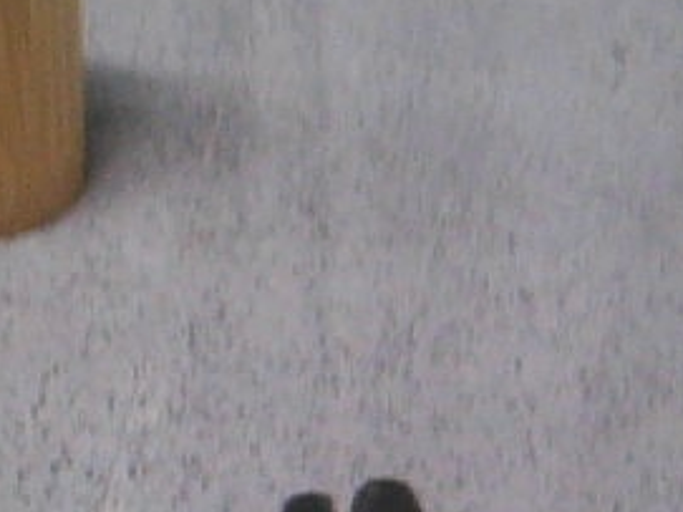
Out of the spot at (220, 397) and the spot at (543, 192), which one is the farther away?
the spot at (543, 192)
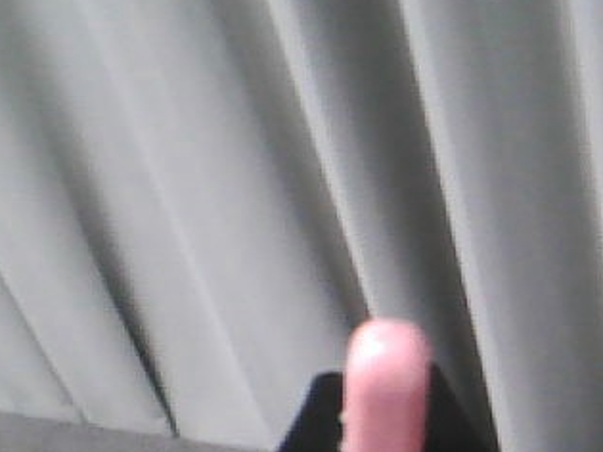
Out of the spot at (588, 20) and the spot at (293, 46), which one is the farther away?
the spot at (293, 46)
